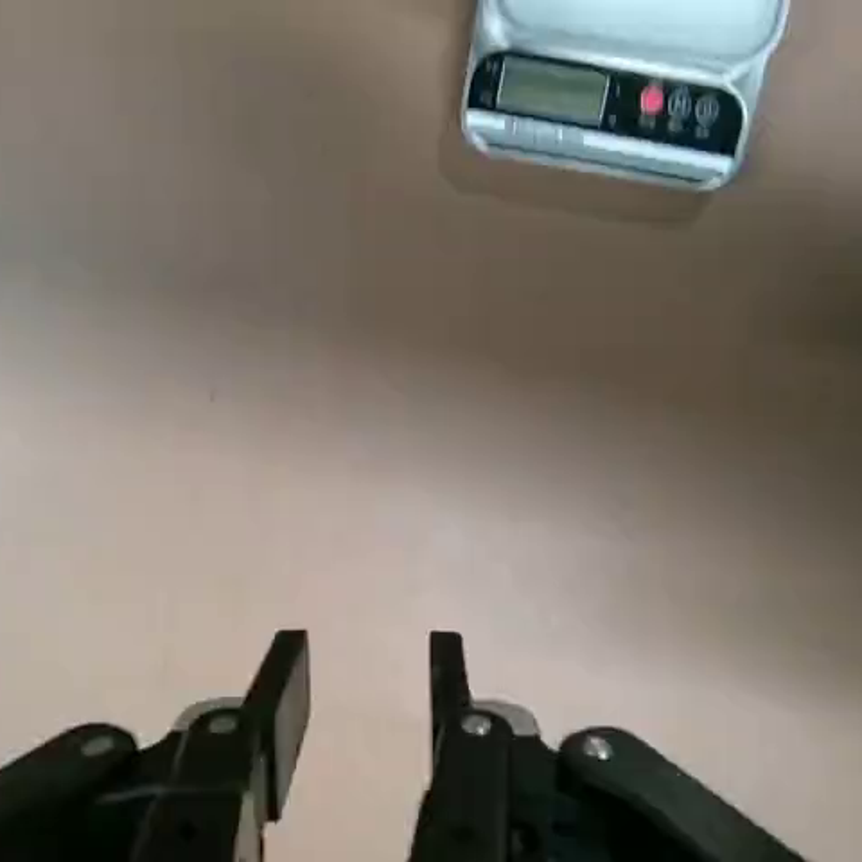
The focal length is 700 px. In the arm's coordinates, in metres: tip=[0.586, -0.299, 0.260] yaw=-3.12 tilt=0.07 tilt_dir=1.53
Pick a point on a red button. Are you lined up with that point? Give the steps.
Red button: at (652, 94)
Spot straight below the gripper: (402, 439)
Gap right in the picture ≈ 0.129 m
Gap up in the picture ≈ 0.184 m
Picture right, in the arm's axes = (cos(yaw), sin(yaw)) = (cos(-3.12), sin(-3.12)) = (-1.000, -0.022)
Picture up, in the arm's axes = (-sin(yaw), cos(yaw)) = (0.022, -1.000)
Move = gap right · picture right + gap up · picture up = 0.129 · (-1.000, -0.022) + 0.184 · (0.022, -1.000) = (-0.125, -0.187) m
New position = tip + move = (0.586, -0.299) + (-0.125, -0.187) = (0.461, -0.486) m
Distance to move = √((-0.125)² + (-0.187)²) = 0.225 m
Lined up (within 0.02 m)? 0.225 ≥ 0.02, so no
